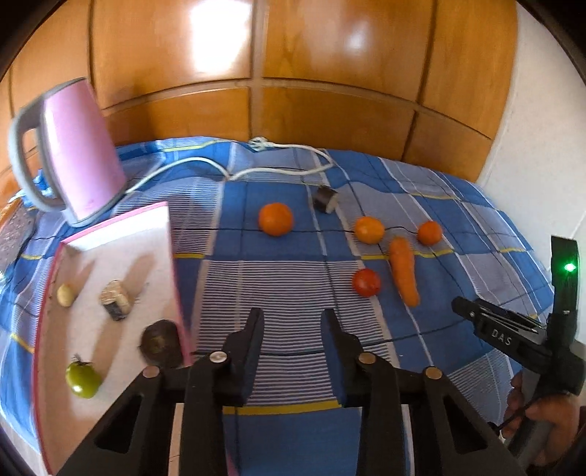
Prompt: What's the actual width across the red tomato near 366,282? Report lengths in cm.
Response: 2.8

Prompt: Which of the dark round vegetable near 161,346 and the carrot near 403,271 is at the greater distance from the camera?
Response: carrot

